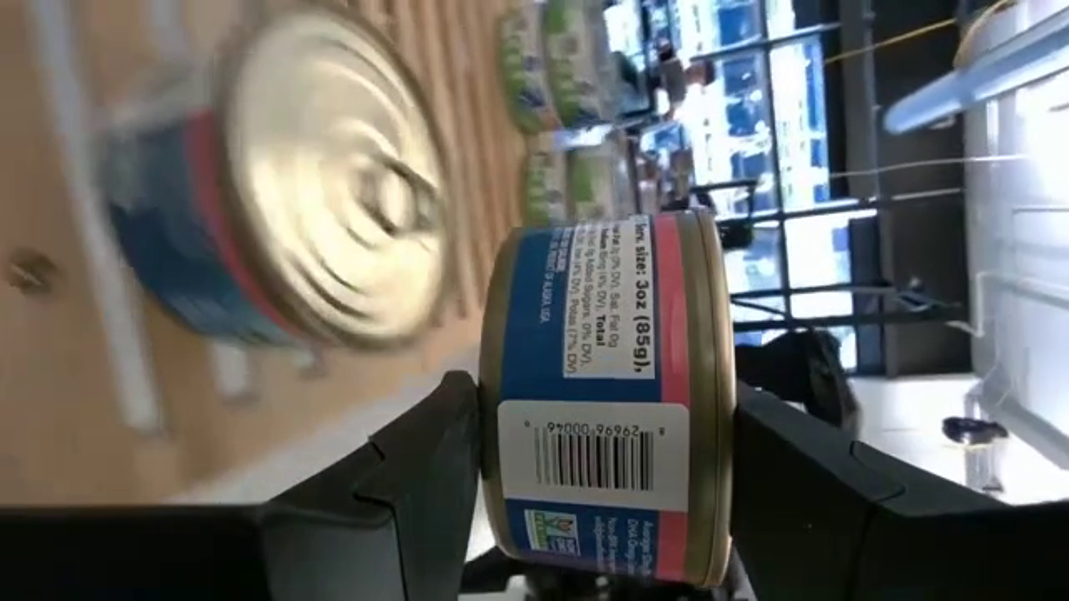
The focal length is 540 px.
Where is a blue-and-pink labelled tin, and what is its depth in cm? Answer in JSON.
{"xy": [605, 398], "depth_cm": 8.7}
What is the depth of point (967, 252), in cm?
375.1
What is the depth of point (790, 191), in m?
3.879
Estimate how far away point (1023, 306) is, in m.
3.343
